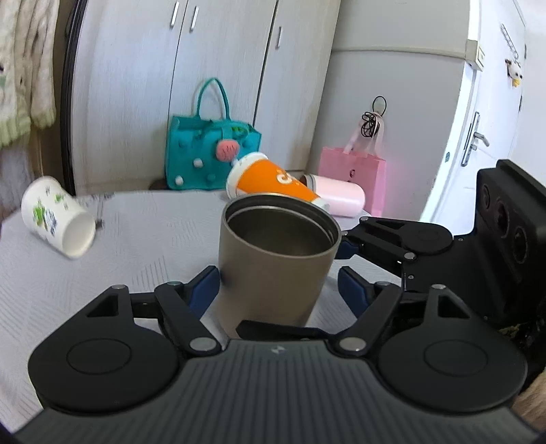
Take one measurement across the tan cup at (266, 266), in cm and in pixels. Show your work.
Physical span ≈ 6.3 cm
Edge pixels: (219, 263), (328, 271)
Span in pixels = sqrt((328 - 219)^2 + (271 - 263)^2) = 109 px
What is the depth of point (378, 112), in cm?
87.7
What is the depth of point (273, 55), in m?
0.867
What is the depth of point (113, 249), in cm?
22.9
